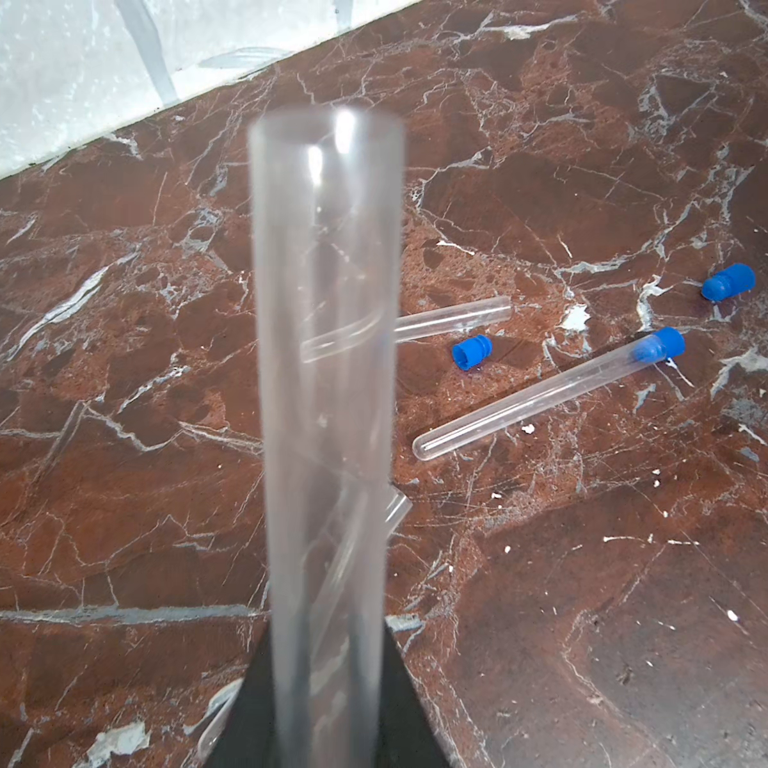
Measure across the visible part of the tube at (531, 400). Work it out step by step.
Physical span: about 16.0 cm
Opposite edges: (413, 451), (681, 337)
Span in pixels = sqrt((681 - 413)^2 + (451 - 337)^2) = 291 px
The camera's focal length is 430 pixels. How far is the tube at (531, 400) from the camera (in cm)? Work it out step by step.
Distance = focal length * physical span / span in pixels = 430 * 16.0 / 291 = 23.6 cm
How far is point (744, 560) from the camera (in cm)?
20.5
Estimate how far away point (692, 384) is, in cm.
24.3
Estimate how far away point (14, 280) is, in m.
0.364
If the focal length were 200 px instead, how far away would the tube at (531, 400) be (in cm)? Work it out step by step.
Distance = focal length * physical span / span in pixels = 200 * 16.0 / 291 = 11.0 cm
